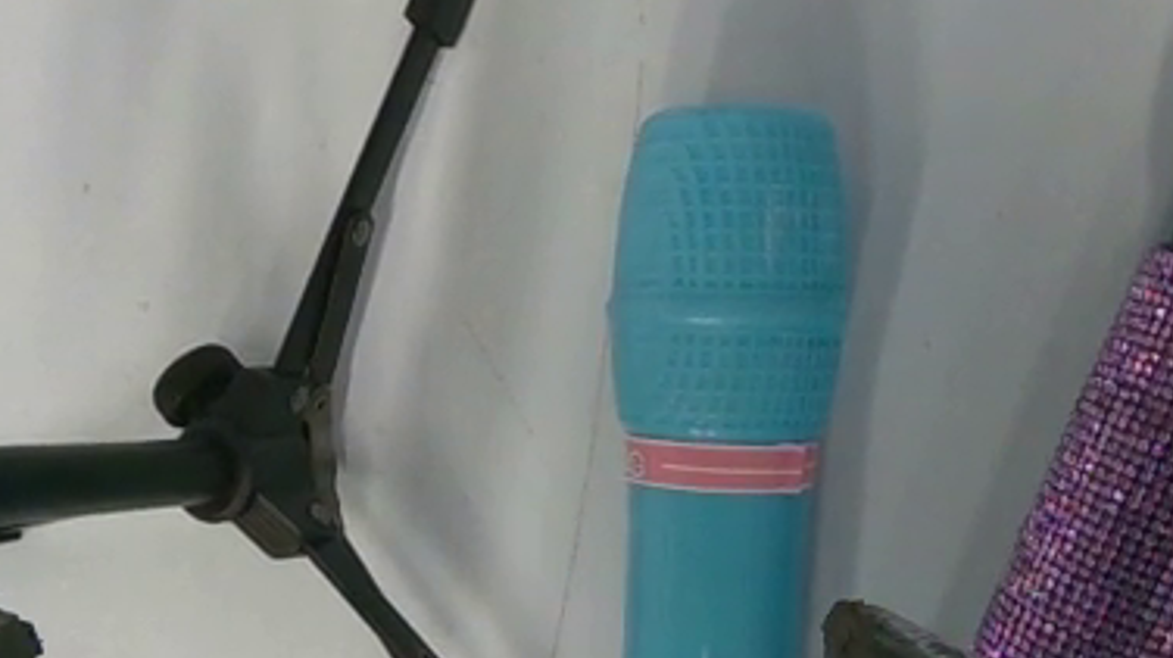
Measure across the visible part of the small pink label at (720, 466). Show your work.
Real span: about 3.4 cm
Opposite edges: (627, 463), (814, 470)
Span in the image = sqrt((814 - 627)^2 + (470 - 463)^2) = 187 px
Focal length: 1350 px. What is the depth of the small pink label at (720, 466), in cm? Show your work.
Distance from the camera = focal length * real span / span in the image = 1350 * 3.4 / 187 = 24.5 cm
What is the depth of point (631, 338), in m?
0.25
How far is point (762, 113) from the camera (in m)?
0.24
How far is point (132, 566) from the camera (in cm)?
36.3
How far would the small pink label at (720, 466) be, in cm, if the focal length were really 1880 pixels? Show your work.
Distance from the camera = focal length * real span / span in the image = 1880 * 3.4 / 187 = 34.2 cm
